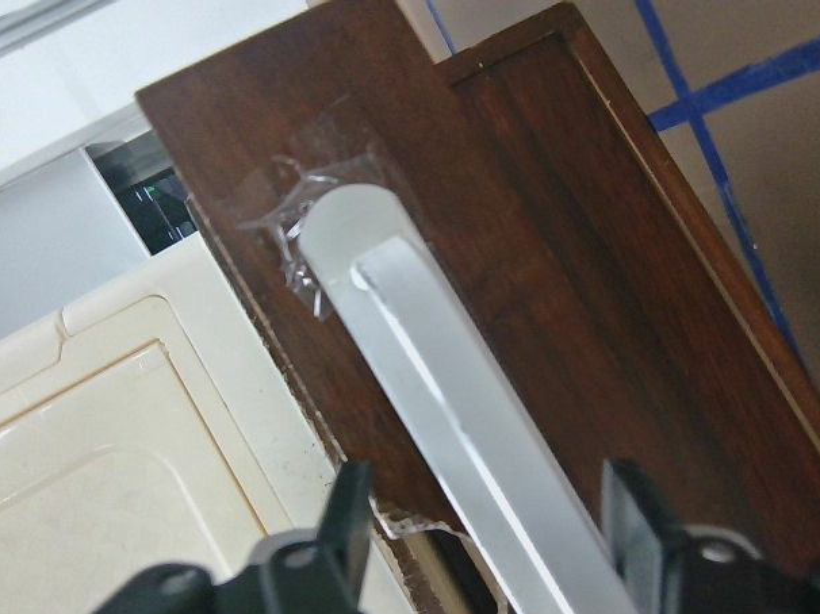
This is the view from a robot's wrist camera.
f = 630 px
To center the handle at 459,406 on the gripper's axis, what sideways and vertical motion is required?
Left: 0.007 m, up: 0.023 m
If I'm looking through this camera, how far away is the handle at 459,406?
0.142 m
